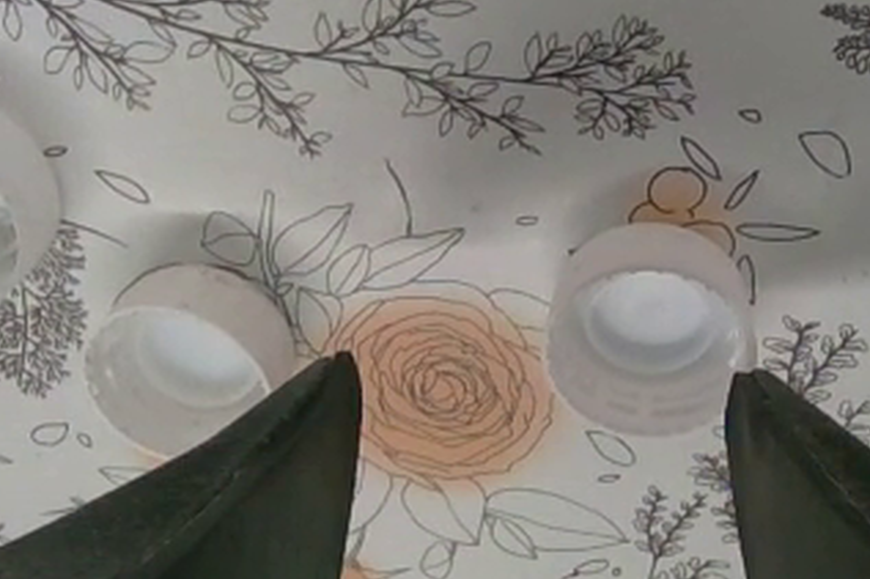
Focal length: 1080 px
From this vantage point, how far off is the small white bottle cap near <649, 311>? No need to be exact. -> About 16 cm
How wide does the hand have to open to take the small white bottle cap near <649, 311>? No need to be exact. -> About 3 cm
